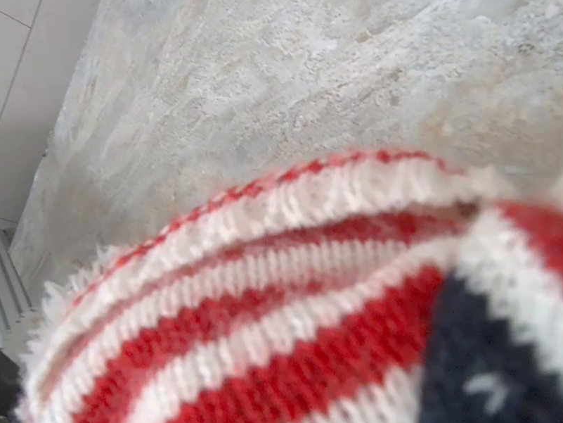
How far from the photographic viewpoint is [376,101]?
0.813 feet

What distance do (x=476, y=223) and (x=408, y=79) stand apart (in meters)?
0.19

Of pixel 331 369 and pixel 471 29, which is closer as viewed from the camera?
pixel 331 369

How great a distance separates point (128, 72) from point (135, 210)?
149 mm

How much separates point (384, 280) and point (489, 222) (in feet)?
0.05

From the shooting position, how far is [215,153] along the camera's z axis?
33.5 centimetres

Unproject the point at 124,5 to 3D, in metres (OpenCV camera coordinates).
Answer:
(-0.169, -0.202, 0.518)

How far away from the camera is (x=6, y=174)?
2.096 feet

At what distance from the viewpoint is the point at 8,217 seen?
657 millimetres

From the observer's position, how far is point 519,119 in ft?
0.64

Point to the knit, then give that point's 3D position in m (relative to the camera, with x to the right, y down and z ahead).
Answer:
(274, 417), at (-0.001, 0.023, 0.054)

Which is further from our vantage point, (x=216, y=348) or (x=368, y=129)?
(x=368, y=129)

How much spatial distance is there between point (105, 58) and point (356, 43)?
349mm

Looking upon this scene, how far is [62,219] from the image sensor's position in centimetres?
49.6

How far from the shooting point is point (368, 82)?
0.26 m

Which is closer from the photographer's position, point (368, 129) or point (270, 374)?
point (270, 374)

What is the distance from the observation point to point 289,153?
0.28m

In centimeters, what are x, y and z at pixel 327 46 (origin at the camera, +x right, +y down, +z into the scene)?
(2.6, -8.7, 28.3)
